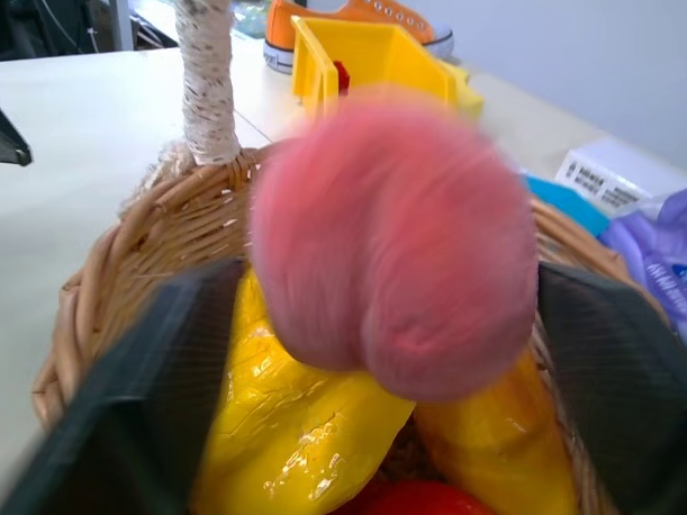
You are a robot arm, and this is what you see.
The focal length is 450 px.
the peach seen at 397,244 → the spot at pixel 198,318 length:
3.7cm
dist the spot at pixel 434,254 to the spot at pixel 313,244:
2.2cm
the peach seen at 397,244 depth (from camera):
8.0cm
the spot at pixel 434,254 camera depth:
8.0cm
distance camera to the spot at pixel 493,197:
8.5cm
the spot at pixel 477,219 camera distance:
8.3cm
measured distance the spot at pixel 590,287 to the spot at pixel 477,219:
2.3cm
